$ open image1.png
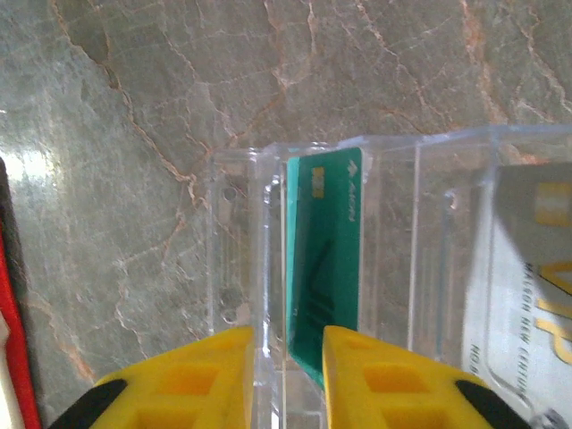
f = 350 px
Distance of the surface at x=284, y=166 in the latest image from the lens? 0.173 m.
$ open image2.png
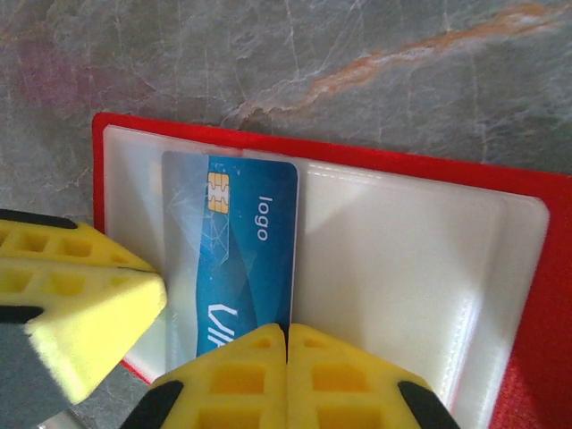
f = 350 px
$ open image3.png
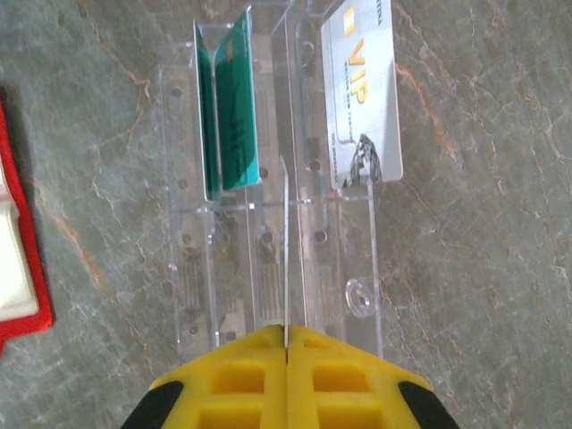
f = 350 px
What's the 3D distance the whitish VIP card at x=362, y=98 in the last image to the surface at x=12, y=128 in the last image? 0.214 m.
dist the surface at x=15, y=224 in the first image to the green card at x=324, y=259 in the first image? 0.149 m.
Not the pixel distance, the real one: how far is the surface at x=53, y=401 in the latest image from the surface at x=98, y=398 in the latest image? 0.026 m.
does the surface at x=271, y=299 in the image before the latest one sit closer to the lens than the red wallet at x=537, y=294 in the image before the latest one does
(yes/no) No.
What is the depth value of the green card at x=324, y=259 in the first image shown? 0.123 m.
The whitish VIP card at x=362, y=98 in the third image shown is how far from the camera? 0.153 m.
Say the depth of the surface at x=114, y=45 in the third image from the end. 0.163 m.
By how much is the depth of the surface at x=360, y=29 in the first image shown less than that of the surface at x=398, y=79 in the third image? 0.092 m.
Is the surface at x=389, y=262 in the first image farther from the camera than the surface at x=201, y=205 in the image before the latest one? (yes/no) Yes.
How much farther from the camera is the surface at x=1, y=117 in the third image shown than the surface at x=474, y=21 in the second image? 0.138 m.
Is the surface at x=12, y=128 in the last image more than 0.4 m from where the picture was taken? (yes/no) No.
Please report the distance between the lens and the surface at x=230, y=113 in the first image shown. 0.170 m.
